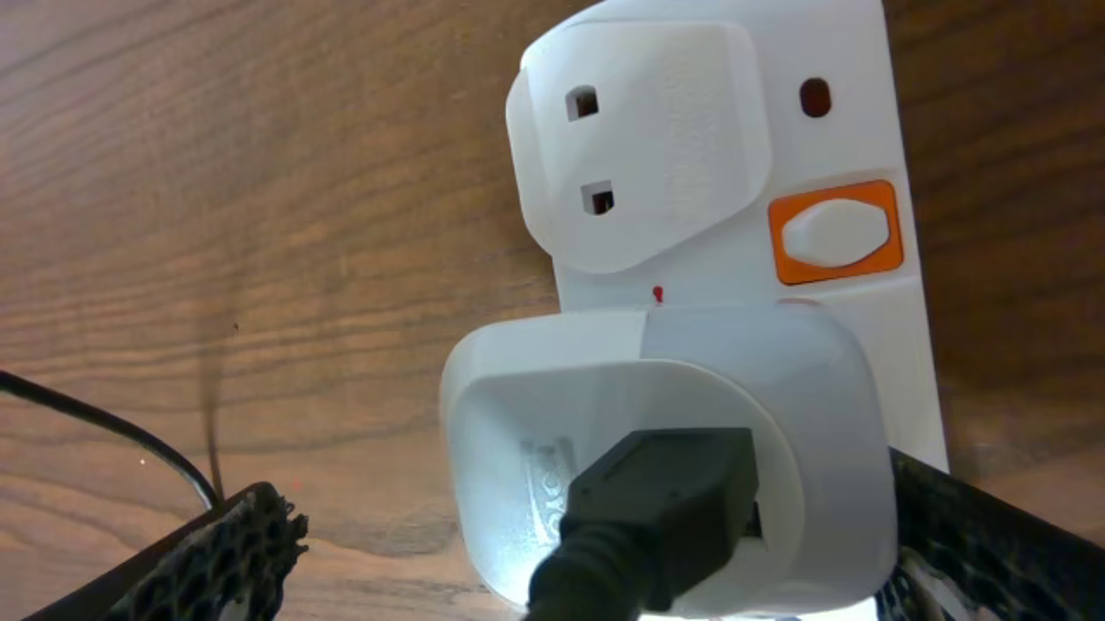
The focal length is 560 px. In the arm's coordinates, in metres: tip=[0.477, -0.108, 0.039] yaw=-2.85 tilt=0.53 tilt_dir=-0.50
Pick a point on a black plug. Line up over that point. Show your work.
Black plug: pixel (662, 499)
Going straight down, the gripper lands at: (545, 512)
Error right in the image ≈ 0.026 m
Error up in the image ≈ 0.020 m
Image right, in the arm's axes = (cos(yaw), sin(yaw)) = (cos(-2.85), sin(-2.85)) = (-0.958, -0.287)
Image up, in the arm's axes = (-sin(yaw), cos(yaw)) = (0.287, -0.958)
Move = error right × image right + error up × image up = 0.026 × (-0.958, -0.287) + 0.020 × (0.287, -0.958) = (-0.019, -0.027) m
New position = tip + move = (0.477, -0.108) + (-0.019, -0.027) = (0.458, -0.135) m
Length of the move = √((-0.019)² + (-0.027)²) = 0.033 m
Lined up already (within 0.02 m)? 0.033 ≥ 0.02, so no
